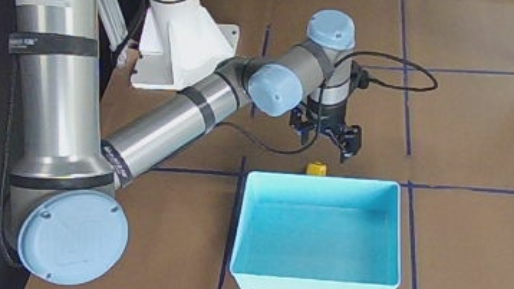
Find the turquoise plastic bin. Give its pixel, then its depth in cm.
(325, 237), 115.3 cm
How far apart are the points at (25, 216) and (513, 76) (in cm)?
126.9
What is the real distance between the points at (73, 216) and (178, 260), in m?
0.55
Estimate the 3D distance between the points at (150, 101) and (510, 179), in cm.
92.7
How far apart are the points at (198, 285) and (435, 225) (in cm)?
53.0
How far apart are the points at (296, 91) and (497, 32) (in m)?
1.00
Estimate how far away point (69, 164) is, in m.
0.60
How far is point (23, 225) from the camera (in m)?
0.60
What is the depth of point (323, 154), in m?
1.29
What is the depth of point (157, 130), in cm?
81.2
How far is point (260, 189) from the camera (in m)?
1.17
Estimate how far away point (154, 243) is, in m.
1.15
